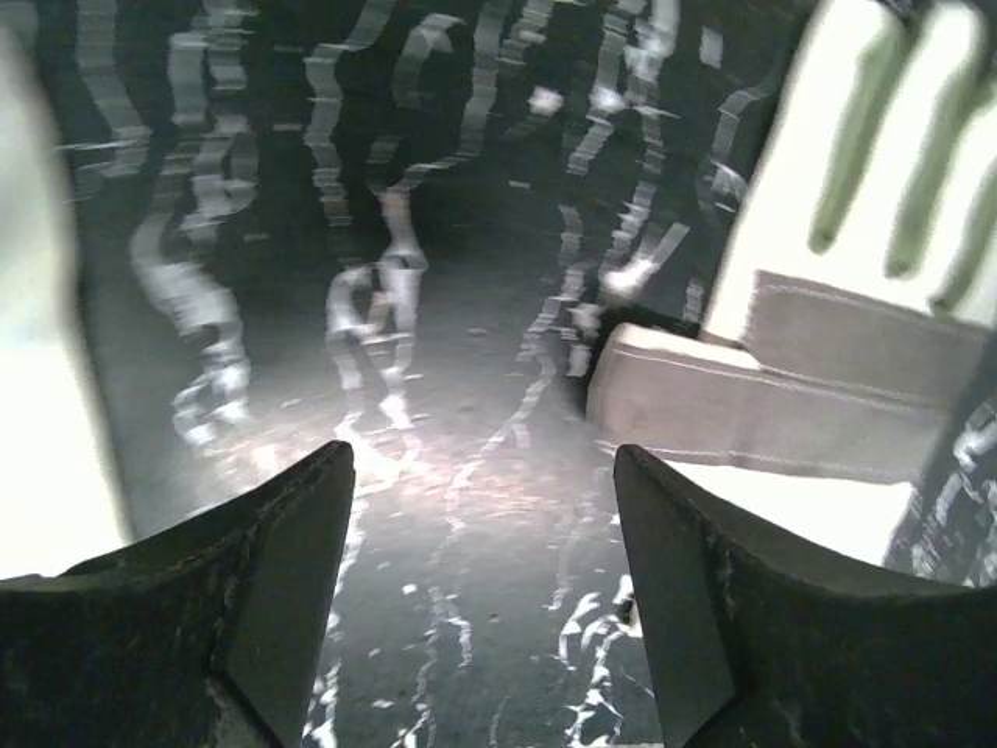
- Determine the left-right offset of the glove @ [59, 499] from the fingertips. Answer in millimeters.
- left 125 millimeters
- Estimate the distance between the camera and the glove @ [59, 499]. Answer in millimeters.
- 177 millimeters
